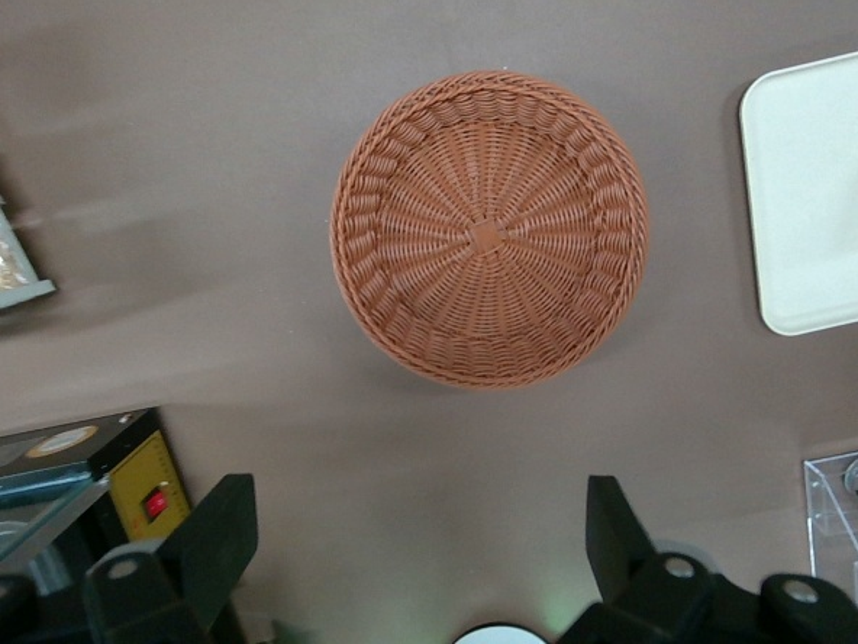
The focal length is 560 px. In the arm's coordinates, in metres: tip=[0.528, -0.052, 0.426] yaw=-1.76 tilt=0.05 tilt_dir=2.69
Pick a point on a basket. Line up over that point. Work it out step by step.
Basket: at (489, 229)
Spot straight below the gripper: (458, 267)
Gap right in the image ≈ 0.031 m
Gap up in the image ≈ 0.038 m
Image right, in the arm's axes = (cos(yaw), sin(yaw)) = (cos(-1.76), sin(-1.76)) = (-0.188, -0.982)
Image up, in the arm's axes = (-sin(yaw), cos(yaw)) = (0.982, -0.188)
Move = gap right · image right + gap up · image up = 0.031 · (-0.188, -0.982) + 0.038 · (0.982, -0.188) = (0.031, -0.038) m
Goal = tip + move = (0.528, -0.052) + (0.031, -0.038) = (0.559, -0.090) m
Distance to move = √(0.031² + (-0.038)²) = 0.049 m
Lined up to begin with (within 0.02 m)? 0.049 ≥ 0.02, so no
